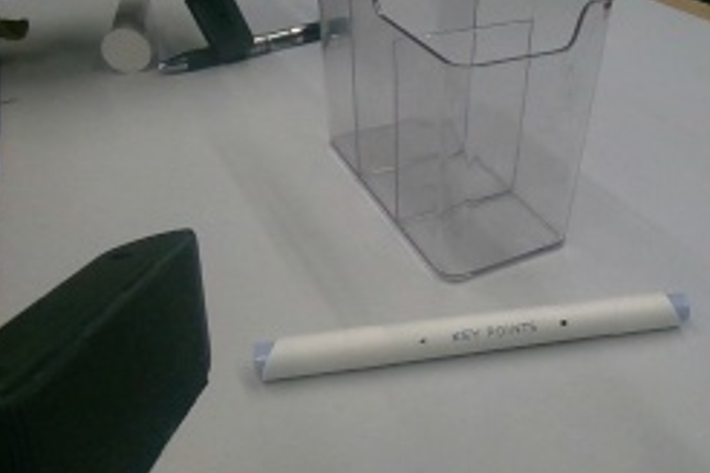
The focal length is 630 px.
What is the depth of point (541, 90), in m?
0.204
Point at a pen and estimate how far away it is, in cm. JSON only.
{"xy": [194, 59], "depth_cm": 38.5}
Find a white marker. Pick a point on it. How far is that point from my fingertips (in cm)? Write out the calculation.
Where the fingertips would meet: pixel (485, 247), depth ≈ 11.2 cm
White marker: pixel (370, 347), depth ≈ 19.6 cm
Forward = object depth − fingertip depth = 19.6 − 11.2 = 8.4 cm
Right of the fingertips ≈ -2.9 cm
Down from the fingertips ≈ 3.6 cm
Straight-line distance = √(forward² + right² + down²) = √(8.4² + (-2.9)² + 3.6²) = 9.6 cm
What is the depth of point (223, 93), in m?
0.363
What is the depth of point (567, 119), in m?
0.218
